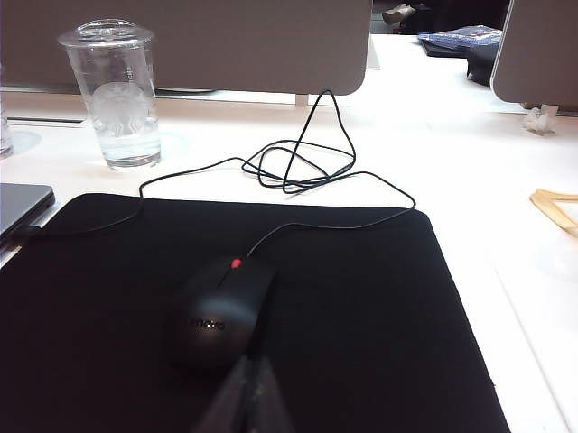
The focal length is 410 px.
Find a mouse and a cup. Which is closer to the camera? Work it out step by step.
Mouse: pixel (211, 315), depth ≈ 25.5 cm
Cup: pixel (109, 53), depth ≈ 40.8 cm
Depths: 25.5 < 40.8
Closer: mouse
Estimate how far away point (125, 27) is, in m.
0.45
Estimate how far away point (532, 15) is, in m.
0.58
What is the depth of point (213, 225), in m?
0.39
